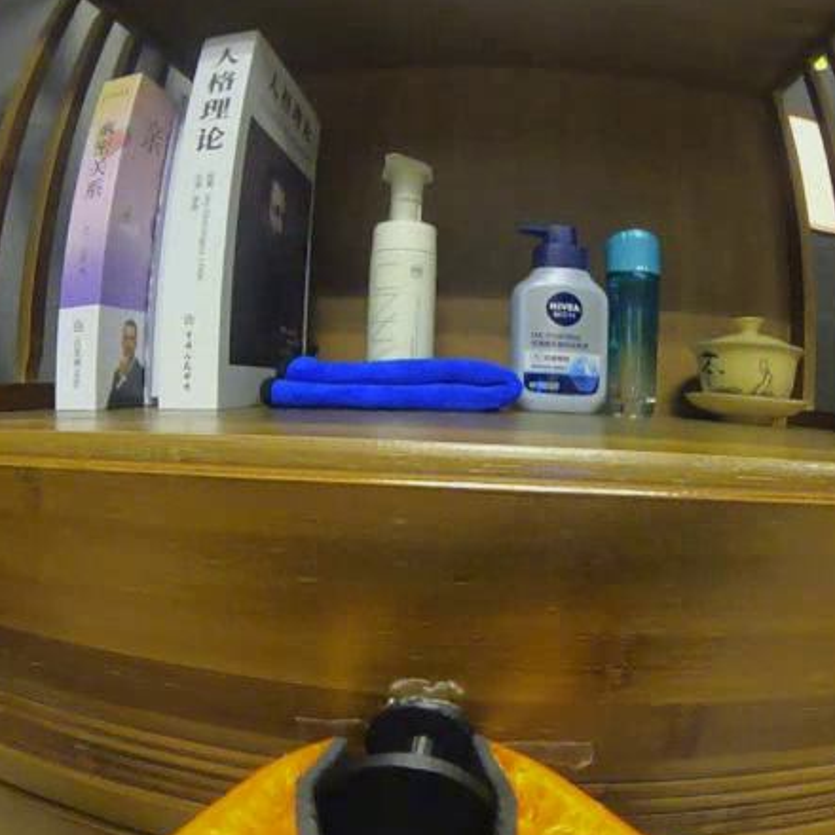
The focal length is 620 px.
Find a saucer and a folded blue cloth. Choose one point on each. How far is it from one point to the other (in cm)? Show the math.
Saucer: pixel (748, 408), depth ≈ 37.1 cm
Folded blue cloth: pixel (393, 384), depth ≈ 32.9 cm
Offset across the image ≈ 23.2 cm
Depth offset = 37.1 - 32.9 = 4.2 cm
Total distance = sqrt(offset across the image^2 + depth offset^2) = sqrt(23.2^2 + 4.2^2) = 23.6 cm
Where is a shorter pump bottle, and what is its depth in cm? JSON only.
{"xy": [560, 327], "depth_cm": 36.1}
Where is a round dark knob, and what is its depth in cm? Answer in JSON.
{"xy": [410, 813], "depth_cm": 10.9}
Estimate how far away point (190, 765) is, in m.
0.159
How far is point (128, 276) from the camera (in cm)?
29.9
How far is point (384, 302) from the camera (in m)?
0.375
